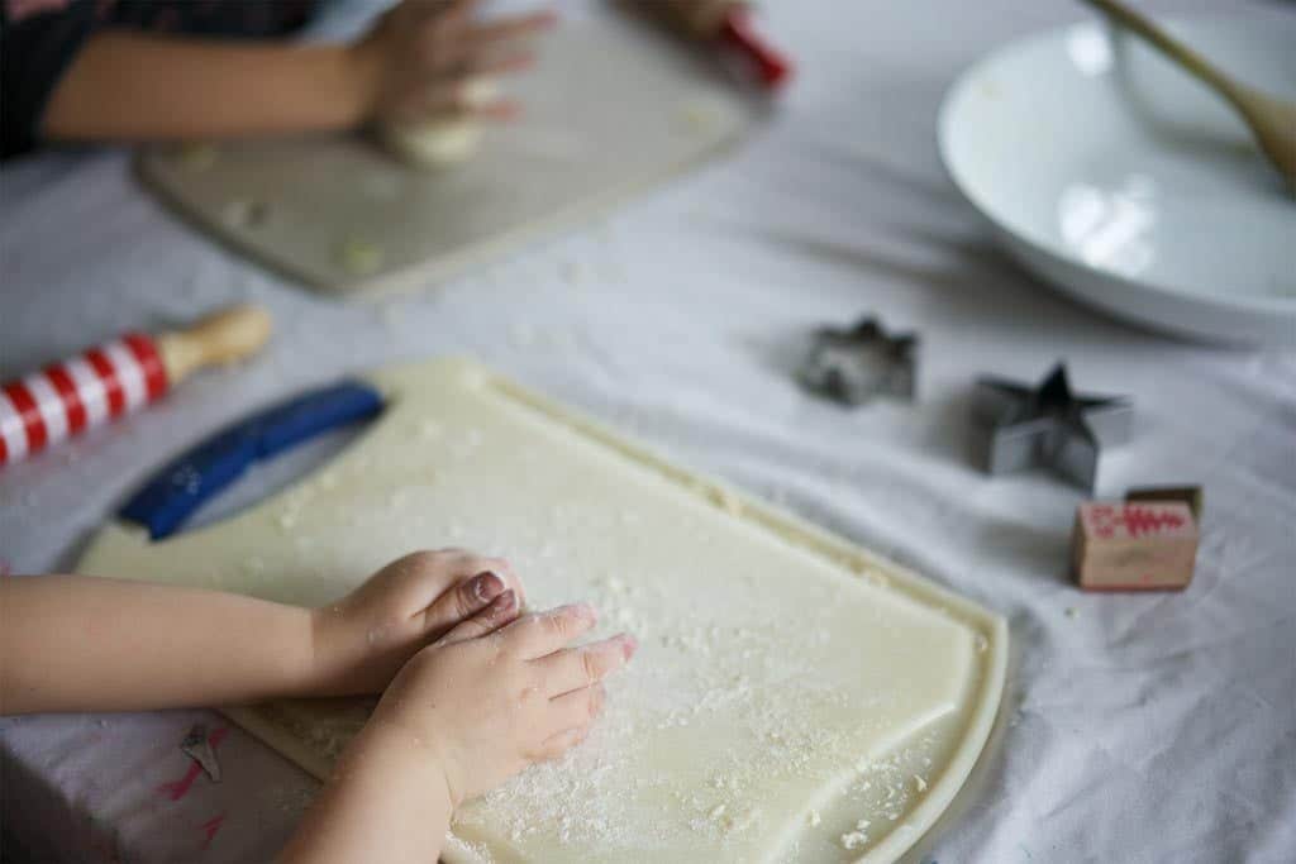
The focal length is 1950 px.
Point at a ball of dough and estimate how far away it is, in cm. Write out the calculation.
Pixel: (442, 132)
Opposite edges: (401, 158), (498, 92)
Size in the image = √((498 − 401)² + (158 − 92)²) = 117 px
True size ≈ 6.2 cm
Depth = focal length × true size ÷ size in the image = 1950 × 6.2 ÷ 117 = 103.3 cm
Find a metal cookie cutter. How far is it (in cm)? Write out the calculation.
Pixel: (1046, 426)
Opposite edges: (973, 420), (1129, 433)
Size in the image = √((1129 − 973)² + (433 − 420)²) = 157 px
True size ≈ 6.7 cm
Depth = focal length × true size ÷ size in the image = 1950 × 6.7 ÷ 157 = 83.2 cm
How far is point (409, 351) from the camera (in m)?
0.928
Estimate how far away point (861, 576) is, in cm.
79.6
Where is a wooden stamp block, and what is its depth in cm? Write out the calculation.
Pixel: (1134, 545)
Opposite edges: (1072, 548), (1196, 543)
Size in the image = √((1196 − 1072)² + (548 − 543)²) = 124 px
True size ≈ 5.0 cm
Depth = focal length × true size ÷ size in the image = 1950 × 5.0 ÷ 124 = 78.6 cm
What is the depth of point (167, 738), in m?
0.750
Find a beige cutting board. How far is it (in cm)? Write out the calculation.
Pixel: (485, 201)
Opposite edges: (195, 222), (754, 103)
Size in the image = √((754 − 195)² + (222 − 103)²) = 572 px
True size ≈ 30.3 cm
Depth = focal length × true size ÷ size in the image = 1950 × 30.3 ÷ 572 = 103.3 cm
